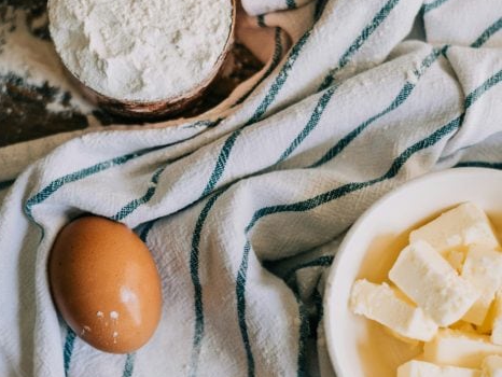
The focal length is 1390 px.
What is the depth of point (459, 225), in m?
0.554
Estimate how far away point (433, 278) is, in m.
0.541
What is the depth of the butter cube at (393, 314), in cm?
55.0
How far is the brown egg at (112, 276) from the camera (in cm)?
56.1
